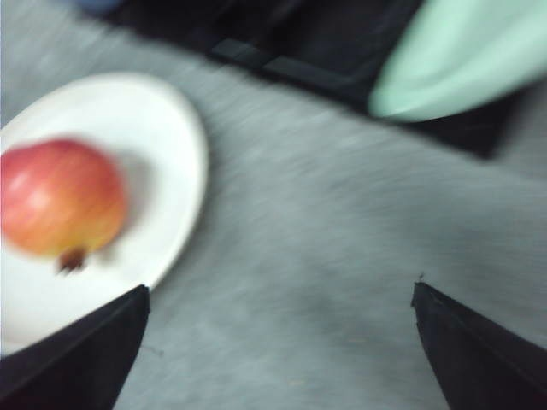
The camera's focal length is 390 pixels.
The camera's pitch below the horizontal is 63 degrees.
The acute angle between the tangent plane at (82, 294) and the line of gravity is 86 degrees.
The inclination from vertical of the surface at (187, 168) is 60 degrees.
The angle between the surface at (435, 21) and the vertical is 44 degrees.
